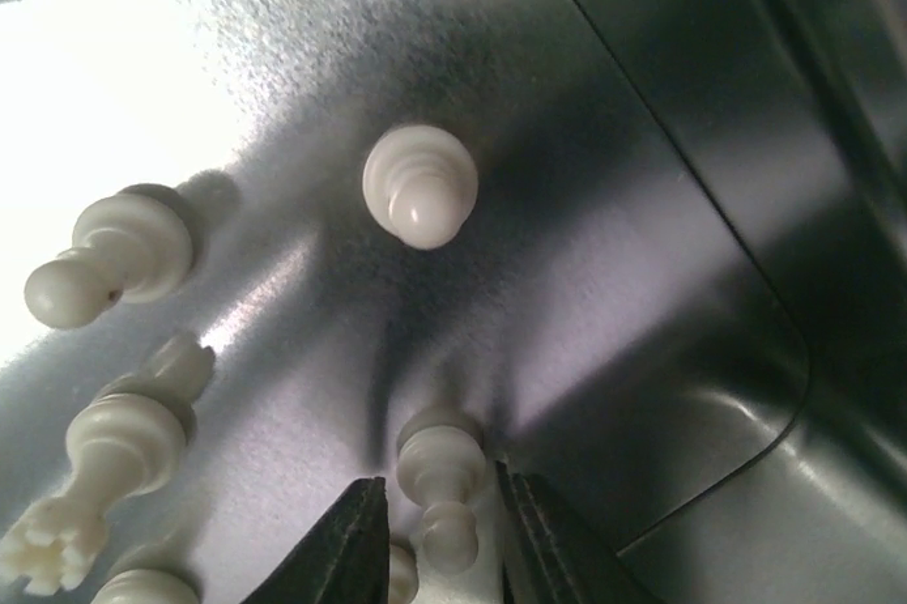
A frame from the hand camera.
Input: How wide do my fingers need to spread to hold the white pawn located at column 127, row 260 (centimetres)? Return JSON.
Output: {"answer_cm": 2.2}
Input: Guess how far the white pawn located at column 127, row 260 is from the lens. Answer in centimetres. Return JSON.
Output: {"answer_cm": 7.4}
